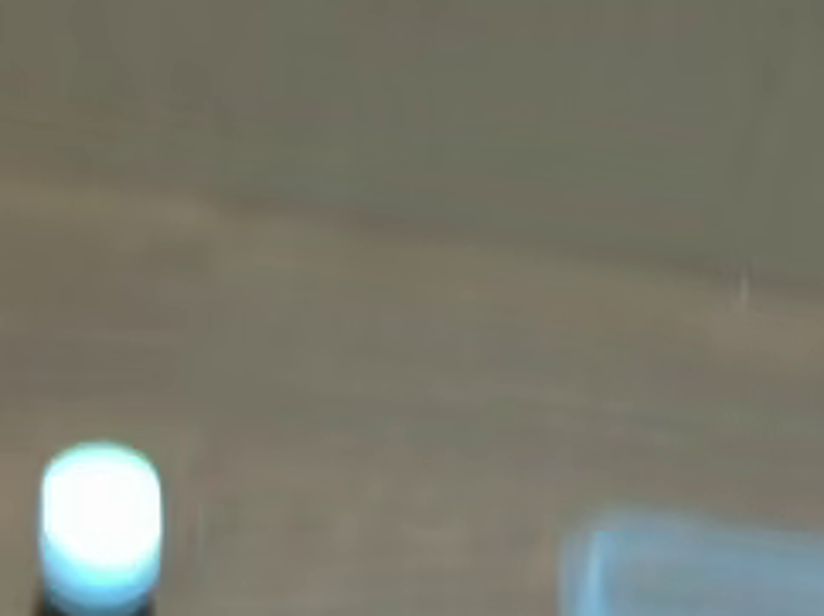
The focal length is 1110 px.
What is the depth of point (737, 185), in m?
0.627
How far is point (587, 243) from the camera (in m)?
0.652
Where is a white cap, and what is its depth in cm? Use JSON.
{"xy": [100, 481], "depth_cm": 27.3}
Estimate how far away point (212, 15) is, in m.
0.598
